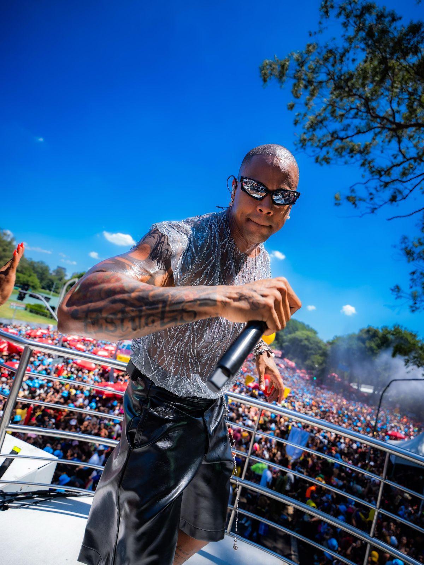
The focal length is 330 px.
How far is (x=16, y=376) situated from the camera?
6.75 feet

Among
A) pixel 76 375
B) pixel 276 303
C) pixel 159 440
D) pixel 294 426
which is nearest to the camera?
pixel 276 303

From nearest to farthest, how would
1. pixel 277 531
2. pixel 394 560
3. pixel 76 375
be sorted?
pixel 394 560, pixel 277 531, pixel 76 375

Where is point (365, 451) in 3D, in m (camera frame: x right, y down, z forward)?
(4.85, 5.34, 10.29)

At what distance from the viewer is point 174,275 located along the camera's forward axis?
119cm

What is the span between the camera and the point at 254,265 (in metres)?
1.58

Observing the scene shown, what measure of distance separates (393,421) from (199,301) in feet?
123

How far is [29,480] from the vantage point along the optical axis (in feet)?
8.96

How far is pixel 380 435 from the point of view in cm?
1972

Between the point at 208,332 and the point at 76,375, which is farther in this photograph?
the point at 76,375

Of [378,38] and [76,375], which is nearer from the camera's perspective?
[378,38]

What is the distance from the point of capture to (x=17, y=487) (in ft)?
8.06

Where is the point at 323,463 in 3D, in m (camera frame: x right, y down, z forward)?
(3.14, 5.10, 9.16)

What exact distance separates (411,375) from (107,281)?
4936 centimetres

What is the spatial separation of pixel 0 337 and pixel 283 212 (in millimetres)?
2016

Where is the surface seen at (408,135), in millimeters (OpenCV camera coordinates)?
(4787, -3567, 7902)

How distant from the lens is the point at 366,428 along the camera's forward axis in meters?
21.7

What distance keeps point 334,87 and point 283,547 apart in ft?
35.0

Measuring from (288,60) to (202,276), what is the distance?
9660 mm

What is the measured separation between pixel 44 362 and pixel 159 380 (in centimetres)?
1596

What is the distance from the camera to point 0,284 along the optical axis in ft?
11.3

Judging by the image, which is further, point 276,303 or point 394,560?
point 394,560

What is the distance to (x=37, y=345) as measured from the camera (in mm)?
2084
